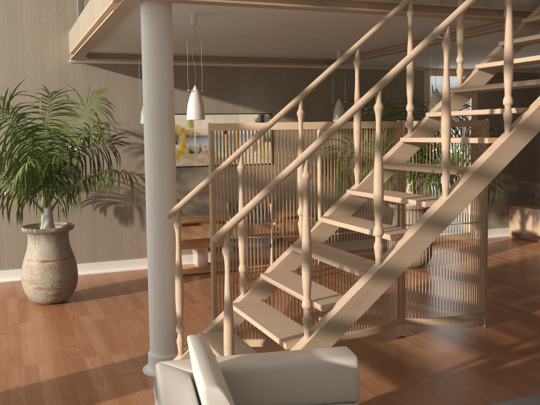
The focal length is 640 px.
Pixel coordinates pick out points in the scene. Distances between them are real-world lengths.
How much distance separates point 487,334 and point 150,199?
9.20ft

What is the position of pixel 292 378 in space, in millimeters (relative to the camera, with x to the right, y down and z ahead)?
(95, 764, 2829)

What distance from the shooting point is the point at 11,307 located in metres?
5.89

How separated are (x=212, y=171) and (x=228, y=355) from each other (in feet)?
5.28

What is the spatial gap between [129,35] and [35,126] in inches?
46.5

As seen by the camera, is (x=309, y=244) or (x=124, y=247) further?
(x=124, y=247)

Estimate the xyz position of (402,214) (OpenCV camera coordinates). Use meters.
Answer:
(0.99, 0.09, 4.89)

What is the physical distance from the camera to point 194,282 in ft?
22.3

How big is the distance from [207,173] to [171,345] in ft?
12.2

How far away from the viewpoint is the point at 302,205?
4.23 metres

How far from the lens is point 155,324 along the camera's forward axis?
4.21 meters

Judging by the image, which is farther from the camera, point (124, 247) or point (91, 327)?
point (124, 247)

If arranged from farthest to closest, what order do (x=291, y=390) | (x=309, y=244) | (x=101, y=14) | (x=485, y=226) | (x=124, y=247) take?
(x=124, y=247)
(x=485, y=226)
(x=101, y=14)
(x=309, y=244)
(x=291, y=390)

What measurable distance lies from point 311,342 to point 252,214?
3.39m

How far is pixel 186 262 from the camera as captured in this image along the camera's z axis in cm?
771

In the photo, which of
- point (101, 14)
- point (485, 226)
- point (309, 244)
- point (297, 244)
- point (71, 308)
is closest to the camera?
point (309, 244)

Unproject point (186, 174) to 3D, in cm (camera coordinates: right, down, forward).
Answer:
(-99, -33, 762)

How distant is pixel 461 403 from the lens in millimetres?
3794

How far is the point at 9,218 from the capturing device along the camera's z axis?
5.79m

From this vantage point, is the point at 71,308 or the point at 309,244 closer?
the point at 309,244

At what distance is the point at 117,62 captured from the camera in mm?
7149

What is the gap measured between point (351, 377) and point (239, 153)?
1.66 m

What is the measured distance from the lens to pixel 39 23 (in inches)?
268
